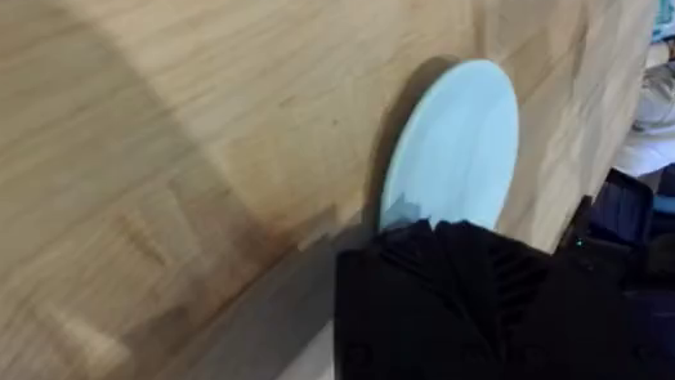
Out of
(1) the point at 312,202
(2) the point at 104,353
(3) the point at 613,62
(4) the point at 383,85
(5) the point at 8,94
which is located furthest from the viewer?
(3) the point at 613,62

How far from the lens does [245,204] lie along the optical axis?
0.444ft

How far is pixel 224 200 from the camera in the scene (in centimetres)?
12.8

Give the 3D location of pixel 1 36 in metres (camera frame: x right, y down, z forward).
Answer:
(-0.058, -0.027, 0.080)

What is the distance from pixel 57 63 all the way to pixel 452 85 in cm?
16.0

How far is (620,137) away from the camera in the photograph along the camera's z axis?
810 millimetres

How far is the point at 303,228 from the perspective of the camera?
16.0 cm

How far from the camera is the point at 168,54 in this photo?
10.6 centimetres

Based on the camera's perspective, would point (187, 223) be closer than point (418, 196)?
Yes

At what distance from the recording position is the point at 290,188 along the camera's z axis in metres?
0.15

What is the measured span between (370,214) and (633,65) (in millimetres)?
718

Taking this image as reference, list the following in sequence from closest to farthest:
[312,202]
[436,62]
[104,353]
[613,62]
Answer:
[104,353] < [312,202] < [436,62] < [613,62]

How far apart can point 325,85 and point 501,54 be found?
16.3 cm

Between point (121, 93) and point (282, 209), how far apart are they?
0.207 feet

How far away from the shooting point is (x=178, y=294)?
0.401 feet

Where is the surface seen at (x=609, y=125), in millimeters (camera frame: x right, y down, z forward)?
(391, -92, 687)

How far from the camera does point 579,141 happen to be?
1.714 ft

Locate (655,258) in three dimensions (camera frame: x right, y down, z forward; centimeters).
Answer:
(34.4, 7.4, 51.7)

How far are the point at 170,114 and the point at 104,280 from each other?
0.134ft

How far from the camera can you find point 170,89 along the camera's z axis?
10.8 cm

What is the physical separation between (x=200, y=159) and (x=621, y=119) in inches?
32.65

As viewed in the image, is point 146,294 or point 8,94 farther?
point 146,294

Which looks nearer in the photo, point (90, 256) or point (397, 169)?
point (90, 256)
